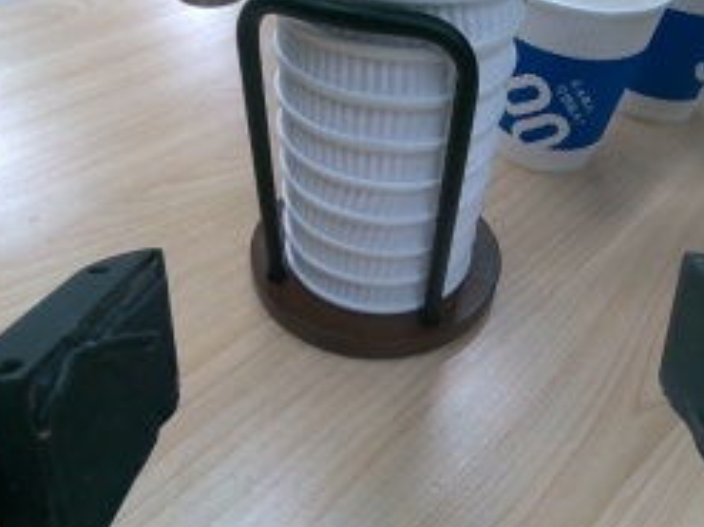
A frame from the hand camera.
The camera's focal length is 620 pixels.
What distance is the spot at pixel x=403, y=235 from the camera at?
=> 21.2cm
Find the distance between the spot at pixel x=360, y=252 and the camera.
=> 21.8cm
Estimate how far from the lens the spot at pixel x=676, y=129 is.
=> 37.1cm
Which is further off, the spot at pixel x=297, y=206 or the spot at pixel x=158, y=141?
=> the spot at pixel x=158, y=141
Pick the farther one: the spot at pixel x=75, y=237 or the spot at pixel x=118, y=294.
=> the spot at pixel x=75, y=237
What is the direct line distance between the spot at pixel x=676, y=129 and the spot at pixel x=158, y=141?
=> 30.4cm
